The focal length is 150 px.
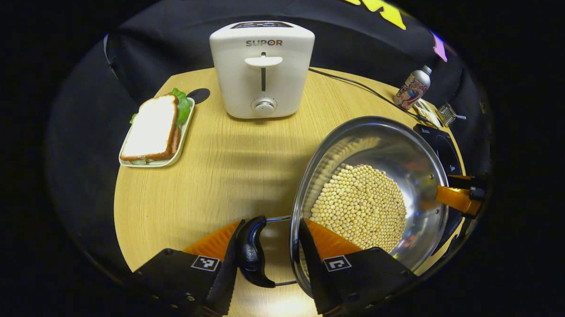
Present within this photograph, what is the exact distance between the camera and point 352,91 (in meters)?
0.304

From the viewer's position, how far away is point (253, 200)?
17.4 cm

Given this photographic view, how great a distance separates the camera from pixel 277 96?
0.589 ft

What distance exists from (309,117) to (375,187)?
0.539 feet

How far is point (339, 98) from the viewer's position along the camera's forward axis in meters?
0.281

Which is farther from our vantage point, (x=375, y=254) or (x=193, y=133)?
(x=193, y=133)

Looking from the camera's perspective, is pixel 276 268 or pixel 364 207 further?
pixel 364 207

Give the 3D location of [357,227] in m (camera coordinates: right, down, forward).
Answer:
(0.097, 0.100, 0.158)

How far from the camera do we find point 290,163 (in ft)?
0.659

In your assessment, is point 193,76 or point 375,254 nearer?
point 375,254

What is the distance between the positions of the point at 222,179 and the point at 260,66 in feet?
0.515

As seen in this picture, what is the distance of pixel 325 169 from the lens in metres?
0.167

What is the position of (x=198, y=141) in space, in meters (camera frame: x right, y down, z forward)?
(-0.127, -0.030, 0.203)

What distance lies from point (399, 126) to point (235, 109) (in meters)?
0.229

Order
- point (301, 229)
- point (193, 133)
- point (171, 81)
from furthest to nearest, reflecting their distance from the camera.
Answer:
1. point (171, 81)
2. point (193, 133)
3. point (301, 229)

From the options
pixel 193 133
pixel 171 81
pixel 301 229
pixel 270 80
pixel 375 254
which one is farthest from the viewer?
pixel 171 81

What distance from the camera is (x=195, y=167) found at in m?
0.184

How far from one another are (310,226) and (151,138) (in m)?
0.243

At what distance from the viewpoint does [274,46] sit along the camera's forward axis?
11.2cm

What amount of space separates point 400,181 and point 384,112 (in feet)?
0.649

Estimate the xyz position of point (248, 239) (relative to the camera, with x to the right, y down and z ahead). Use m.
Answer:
(-0.027, 0.073, 0.102)

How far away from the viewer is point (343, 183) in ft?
0.607

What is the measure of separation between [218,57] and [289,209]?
0.216m
